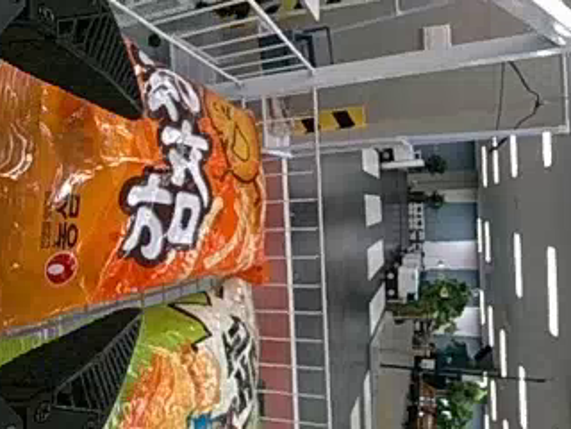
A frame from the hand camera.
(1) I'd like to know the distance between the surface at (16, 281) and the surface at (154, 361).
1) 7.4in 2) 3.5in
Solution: 2
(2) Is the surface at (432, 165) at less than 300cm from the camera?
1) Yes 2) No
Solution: 2
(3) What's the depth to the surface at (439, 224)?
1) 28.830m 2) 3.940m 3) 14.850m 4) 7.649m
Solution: 4
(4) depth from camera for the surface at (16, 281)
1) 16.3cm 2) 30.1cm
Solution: 1
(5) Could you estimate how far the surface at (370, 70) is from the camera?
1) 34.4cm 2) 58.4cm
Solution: 1
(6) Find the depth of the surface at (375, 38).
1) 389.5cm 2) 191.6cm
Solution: 2
